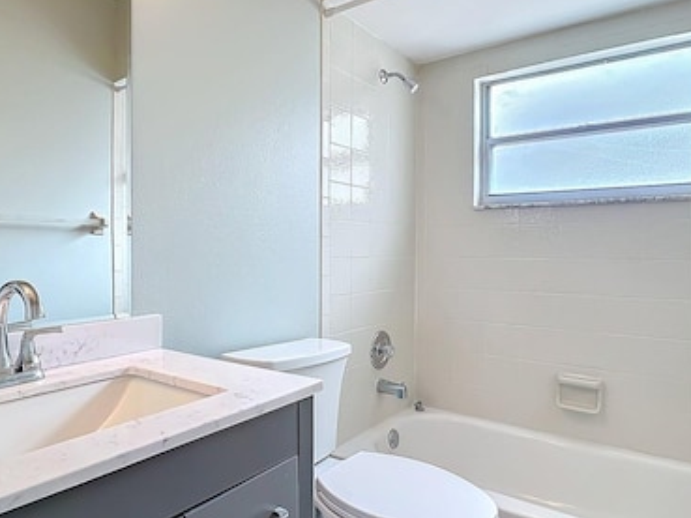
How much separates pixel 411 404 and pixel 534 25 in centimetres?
181

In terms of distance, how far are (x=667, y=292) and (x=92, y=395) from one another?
79.4 inches

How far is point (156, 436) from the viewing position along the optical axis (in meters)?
0.69

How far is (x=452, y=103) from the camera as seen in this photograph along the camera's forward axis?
2460 mm

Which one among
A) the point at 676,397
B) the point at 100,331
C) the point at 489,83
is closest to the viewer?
the point at 100,331

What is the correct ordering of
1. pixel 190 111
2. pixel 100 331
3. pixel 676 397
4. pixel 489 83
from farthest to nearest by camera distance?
pixel 489 83
pixel 676 397
pixel 190 111
pixel 100 331

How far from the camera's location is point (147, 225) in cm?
128

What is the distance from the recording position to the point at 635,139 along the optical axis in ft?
6.87

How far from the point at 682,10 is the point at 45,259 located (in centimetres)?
233

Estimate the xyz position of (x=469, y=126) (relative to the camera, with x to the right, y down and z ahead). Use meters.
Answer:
(0.58, -0.64, 2.41)

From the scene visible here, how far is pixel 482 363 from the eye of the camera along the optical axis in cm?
238

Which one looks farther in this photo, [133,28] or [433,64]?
[433,64]

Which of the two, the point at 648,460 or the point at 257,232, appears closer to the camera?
the point at 257,232

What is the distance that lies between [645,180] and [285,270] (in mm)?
1494

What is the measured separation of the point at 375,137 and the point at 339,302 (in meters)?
0.77

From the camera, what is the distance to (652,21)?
1997 mm

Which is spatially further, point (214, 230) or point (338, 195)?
point (338, 195)

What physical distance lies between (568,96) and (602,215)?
1.86 feet

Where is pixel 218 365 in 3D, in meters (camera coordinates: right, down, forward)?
(-0.29, 0.24, 1.13)

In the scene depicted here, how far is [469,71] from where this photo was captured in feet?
7.93

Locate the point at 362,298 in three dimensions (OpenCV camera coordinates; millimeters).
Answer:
(66, 167, 2154)

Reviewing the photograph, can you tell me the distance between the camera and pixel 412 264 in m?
2.53

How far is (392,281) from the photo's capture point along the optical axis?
2.37 m
